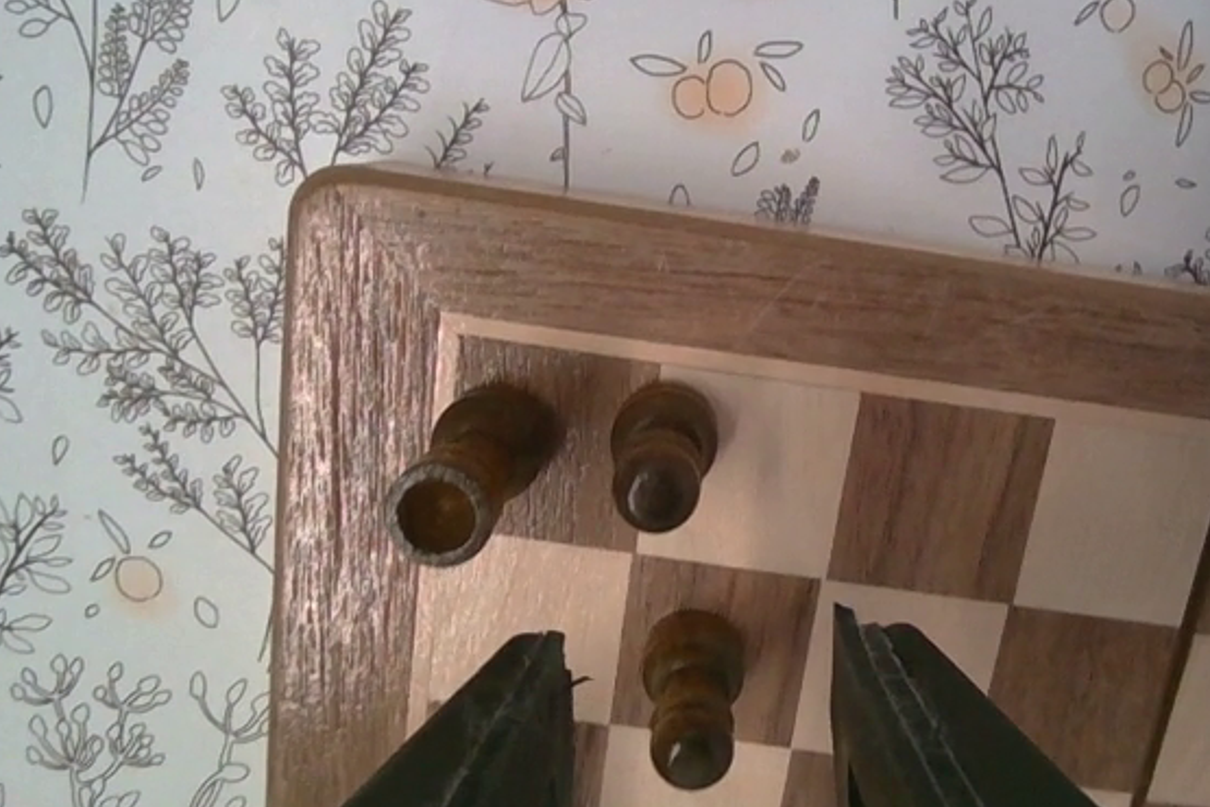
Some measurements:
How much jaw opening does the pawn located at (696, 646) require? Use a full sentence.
To grasp the pawn located at (696, 646), the gripper must open about 1.2 cm.
